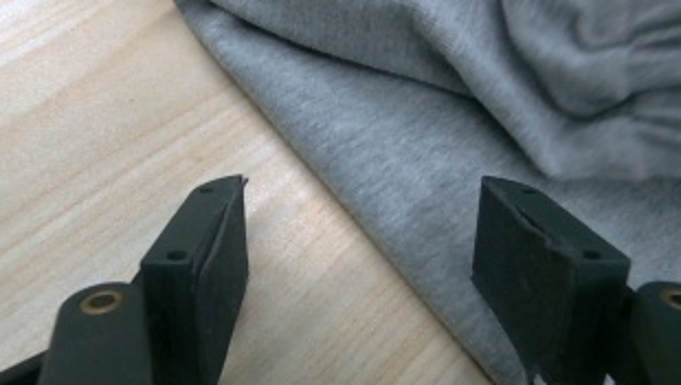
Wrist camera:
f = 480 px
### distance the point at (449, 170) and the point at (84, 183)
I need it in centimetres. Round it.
9 cm.

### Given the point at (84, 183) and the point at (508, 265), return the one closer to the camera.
The point at (508, 265).

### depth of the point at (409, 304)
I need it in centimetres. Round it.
11 cm.

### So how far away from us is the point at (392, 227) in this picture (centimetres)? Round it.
10 cm.

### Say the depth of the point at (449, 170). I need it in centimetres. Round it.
10 cm.

